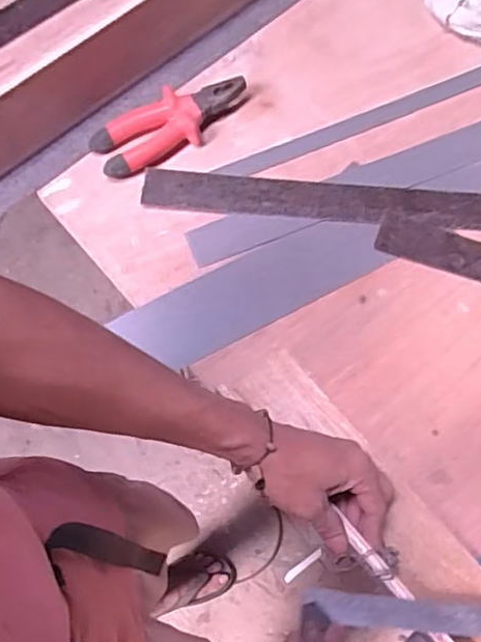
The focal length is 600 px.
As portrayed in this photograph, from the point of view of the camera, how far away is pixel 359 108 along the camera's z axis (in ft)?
2.429

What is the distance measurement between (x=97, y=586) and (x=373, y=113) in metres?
0.584

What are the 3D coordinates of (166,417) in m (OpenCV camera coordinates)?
(-0.051, 0.071, 0.417)

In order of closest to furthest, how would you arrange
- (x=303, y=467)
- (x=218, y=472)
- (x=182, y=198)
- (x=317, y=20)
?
1. (x=303, y=467)
2. (x=182, y=198)
3. (x=317, y=20)
4. (x=218, y=472)

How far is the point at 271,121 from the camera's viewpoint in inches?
29.02

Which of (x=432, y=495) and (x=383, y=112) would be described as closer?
(x=432, y=495)

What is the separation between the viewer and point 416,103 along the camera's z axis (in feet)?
2.442

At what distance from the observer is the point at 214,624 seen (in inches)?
48.71

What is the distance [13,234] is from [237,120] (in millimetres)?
276

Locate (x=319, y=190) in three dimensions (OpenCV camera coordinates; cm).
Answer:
(8.8, -13.0, 69.3)

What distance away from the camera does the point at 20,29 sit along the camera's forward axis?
0.797 m

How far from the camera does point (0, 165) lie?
69.3 cm

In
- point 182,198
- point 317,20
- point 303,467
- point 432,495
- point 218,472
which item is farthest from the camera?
point 218,472

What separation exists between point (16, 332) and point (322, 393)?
31.5cm

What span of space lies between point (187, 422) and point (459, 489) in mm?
289

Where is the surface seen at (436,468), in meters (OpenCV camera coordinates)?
(0.191, 0.145, 0.555)

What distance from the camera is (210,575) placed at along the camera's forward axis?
49.25 inches

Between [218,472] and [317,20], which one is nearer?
[317,20]

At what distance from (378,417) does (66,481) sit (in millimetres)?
310

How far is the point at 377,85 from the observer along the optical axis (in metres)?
0.753

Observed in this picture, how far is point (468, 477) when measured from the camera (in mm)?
549

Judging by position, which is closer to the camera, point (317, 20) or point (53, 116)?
point (53, 116)

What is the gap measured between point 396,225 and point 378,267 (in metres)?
0.051
